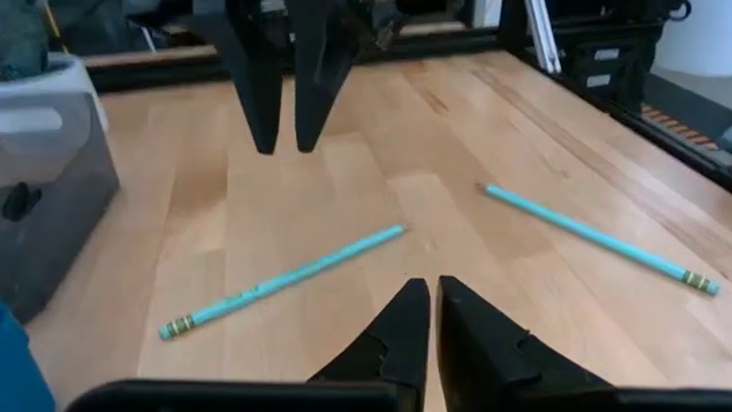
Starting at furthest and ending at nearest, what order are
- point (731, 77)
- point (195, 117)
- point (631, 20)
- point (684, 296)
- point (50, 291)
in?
1. point (731, 77)
2. point (631, 20)
3. point (195, 117)
4. point (50, 291)
5. point (684, 296)

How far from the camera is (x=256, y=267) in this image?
31.2cm

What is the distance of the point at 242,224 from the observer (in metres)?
0.354

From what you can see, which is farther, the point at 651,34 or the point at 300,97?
the point at 651,34

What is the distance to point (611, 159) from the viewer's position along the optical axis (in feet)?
1.341

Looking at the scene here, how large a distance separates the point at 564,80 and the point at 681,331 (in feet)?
1.359

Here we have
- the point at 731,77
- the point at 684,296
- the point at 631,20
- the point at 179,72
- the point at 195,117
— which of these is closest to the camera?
the point at 684,296

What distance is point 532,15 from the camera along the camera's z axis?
2.035ft

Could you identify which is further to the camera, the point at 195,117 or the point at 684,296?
the point at 195,117

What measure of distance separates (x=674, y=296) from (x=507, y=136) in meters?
0.234

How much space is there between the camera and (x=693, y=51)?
251.9 cm

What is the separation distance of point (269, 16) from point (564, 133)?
0.337 meters

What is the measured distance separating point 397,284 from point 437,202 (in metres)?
0.100

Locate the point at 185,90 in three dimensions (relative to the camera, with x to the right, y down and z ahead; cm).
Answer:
(-23.8, -15.1, 59.0)

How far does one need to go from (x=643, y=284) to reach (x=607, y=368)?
80 millimetres

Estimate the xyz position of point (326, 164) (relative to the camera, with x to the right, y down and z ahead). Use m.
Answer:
(-0.038, -0.039, 0.424)

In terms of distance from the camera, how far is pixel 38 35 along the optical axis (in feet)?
1.404

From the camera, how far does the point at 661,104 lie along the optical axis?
2.293m

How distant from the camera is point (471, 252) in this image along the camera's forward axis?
12.36 inches

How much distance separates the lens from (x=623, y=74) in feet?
2.446

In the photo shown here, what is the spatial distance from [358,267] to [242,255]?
0.285 feet

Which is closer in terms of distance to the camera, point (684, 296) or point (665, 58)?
point (684, 296)

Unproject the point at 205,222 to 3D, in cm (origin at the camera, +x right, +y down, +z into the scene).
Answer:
(-12.9, 1.4, 35.8)
